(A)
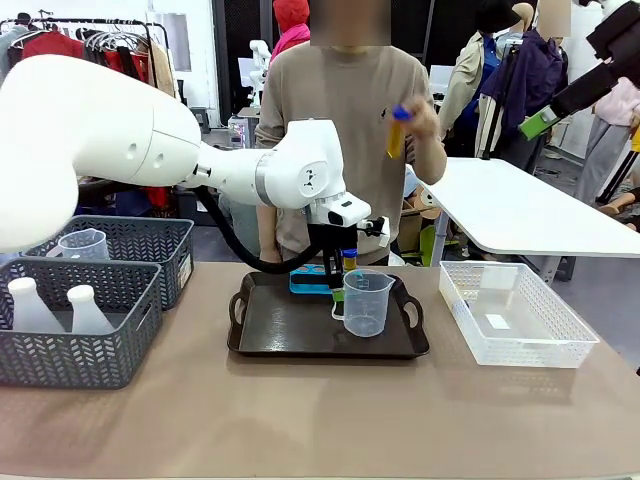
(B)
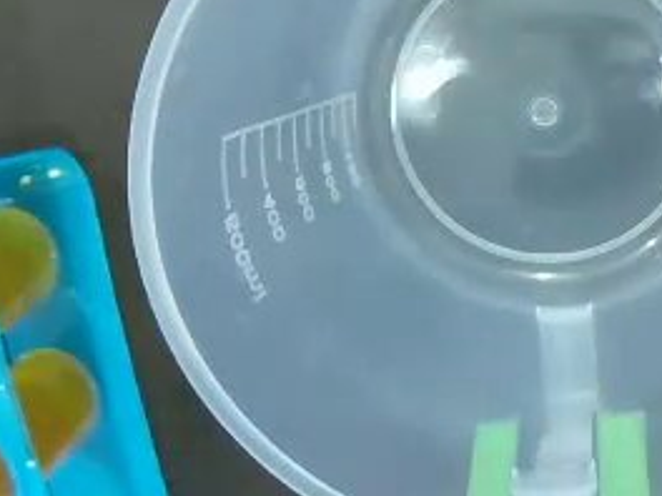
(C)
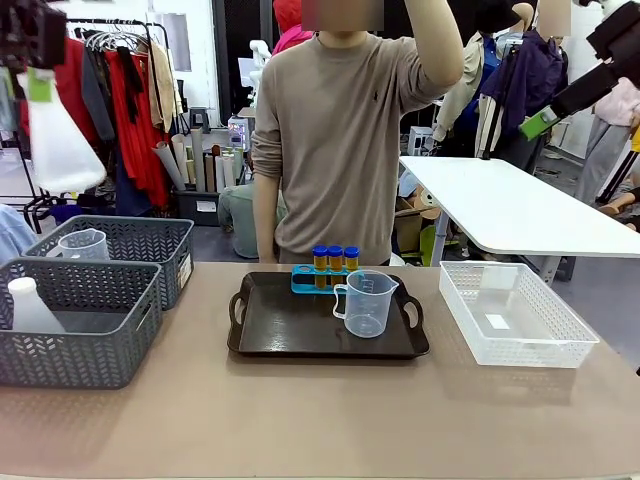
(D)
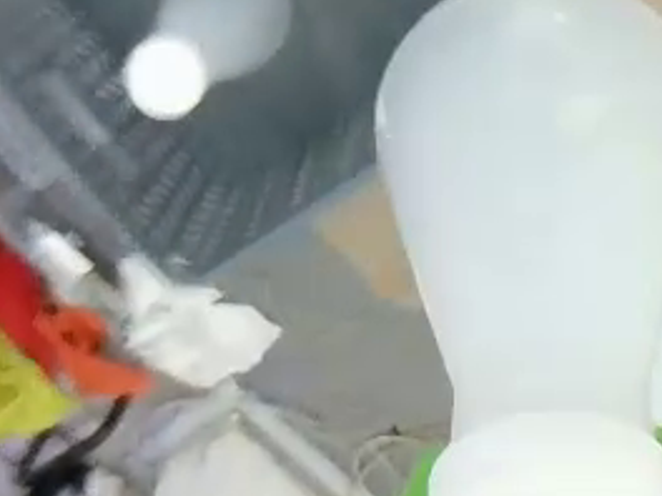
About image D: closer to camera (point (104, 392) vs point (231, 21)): point (231, 21)
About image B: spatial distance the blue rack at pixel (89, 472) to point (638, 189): 15 cm
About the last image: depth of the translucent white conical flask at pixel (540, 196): 16 cm
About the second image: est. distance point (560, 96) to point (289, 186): 7 cm
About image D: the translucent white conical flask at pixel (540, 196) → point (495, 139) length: 2 cm
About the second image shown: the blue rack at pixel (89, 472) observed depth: 23 cm
